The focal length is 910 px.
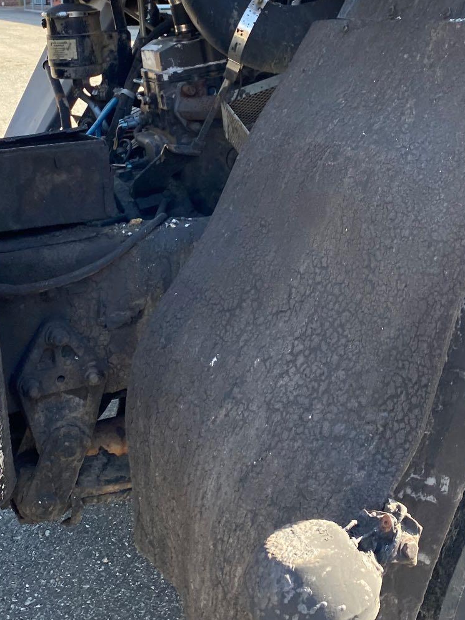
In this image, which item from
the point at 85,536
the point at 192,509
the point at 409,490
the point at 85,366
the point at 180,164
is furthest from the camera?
the point at 85,536

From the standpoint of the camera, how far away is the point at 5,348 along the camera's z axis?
193 cm

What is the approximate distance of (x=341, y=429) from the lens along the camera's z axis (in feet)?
4.37

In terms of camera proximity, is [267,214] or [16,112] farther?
[16,112]

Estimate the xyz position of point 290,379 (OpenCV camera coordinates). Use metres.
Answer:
(0.09, 0.11, 1.44)

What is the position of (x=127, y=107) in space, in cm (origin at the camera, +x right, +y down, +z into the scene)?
(-36, -69, 308)

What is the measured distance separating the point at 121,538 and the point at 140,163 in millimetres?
1232

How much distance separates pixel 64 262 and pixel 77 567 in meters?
1.27

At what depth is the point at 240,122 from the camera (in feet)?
7.27

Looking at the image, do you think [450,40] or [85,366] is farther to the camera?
[85,366]

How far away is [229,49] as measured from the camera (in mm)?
2185

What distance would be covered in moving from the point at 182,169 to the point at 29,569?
1305 millimetres

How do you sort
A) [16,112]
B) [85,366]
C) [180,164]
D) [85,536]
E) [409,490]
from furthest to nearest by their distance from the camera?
[16,112] > [85,536] > [180,164] > [85,366] > [409,490]

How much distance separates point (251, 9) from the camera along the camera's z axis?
211 cm

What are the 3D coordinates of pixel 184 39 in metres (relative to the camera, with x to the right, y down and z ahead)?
(-0.14, -0.78, 2.58)

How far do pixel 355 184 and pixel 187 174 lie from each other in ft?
3.58

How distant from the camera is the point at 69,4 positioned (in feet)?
11.3

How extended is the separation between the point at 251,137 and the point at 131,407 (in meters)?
0.58

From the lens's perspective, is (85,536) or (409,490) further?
(85,536)

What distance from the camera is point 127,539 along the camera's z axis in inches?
119

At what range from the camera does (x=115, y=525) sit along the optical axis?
3.10m

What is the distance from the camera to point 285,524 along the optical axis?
52.7 inches

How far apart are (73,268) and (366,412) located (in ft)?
2.85
